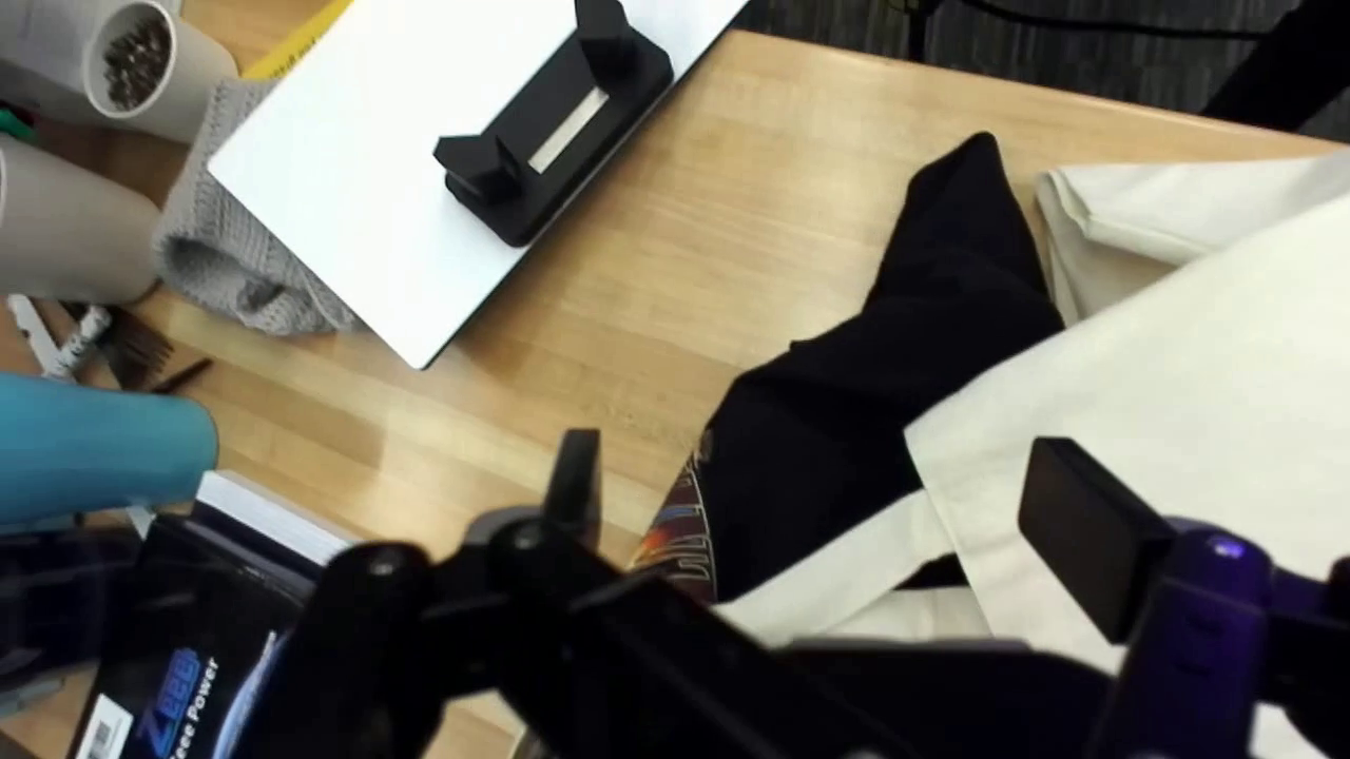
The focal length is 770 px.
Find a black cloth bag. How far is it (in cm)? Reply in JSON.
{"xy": [812, 453], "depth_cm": 34.2}
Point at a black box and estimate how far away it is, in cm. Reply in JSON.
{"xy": [157, 643], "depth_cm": 44.0}
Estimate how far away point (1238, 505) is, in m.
0.241
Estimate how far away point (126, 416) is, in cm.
46.3
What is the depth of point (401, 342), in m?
0.435
